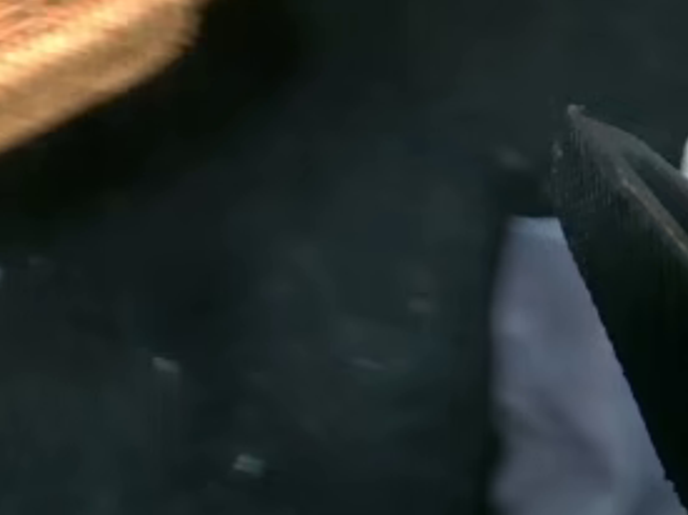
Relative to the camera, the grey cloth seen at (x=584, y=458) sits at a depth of 26 cm.
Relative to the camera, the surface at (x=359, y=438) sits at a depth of 23 cm.
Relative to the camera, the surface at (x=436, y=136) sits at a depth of 24 cm.
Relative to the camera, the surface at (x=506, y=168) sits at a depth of 25 cm.
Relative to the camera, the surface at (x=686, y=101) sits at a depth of 27 cm.
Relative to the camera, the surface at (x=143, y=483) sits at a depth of 22 cm.
